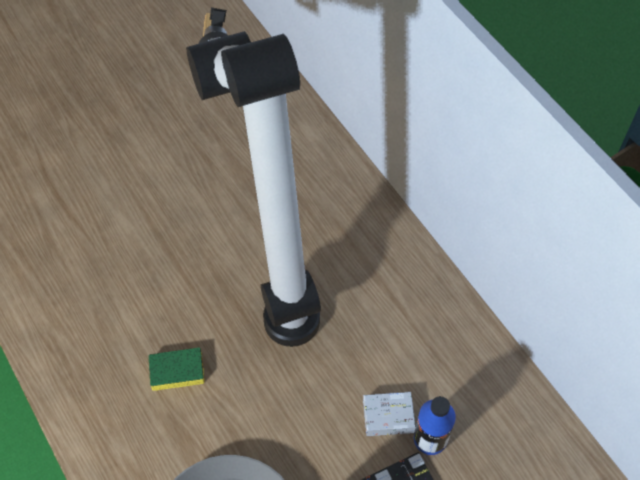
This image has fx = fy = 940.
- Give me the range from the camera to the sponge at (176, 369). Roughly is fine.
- 1.7 m
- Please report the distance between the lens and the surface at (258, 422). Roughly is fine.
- 1.6 m
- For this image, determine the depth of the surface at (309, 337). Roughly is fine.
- 1.7 m
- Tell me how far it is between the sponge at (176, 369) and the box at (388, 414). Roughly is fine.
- 0.4 m
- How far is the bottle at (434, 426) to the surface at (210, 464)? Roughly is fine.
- 0.4 m
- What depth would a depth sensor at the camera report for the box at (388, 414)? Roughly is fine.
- 1.6 m
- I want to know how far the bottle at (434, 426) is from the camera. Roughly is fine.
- 1.5 m
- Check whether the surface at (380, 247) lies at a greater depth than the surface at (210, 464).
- yes
